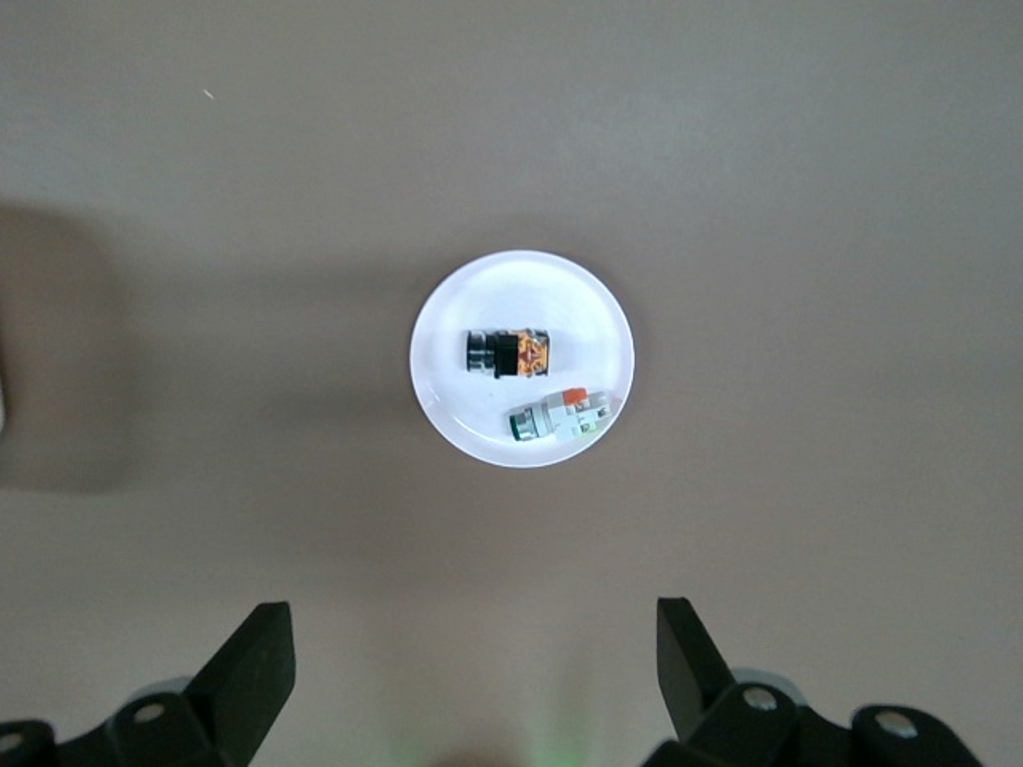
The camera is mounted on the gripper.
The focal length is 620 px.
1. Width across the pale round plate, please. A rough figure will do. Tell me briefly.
Close to 19 cm.
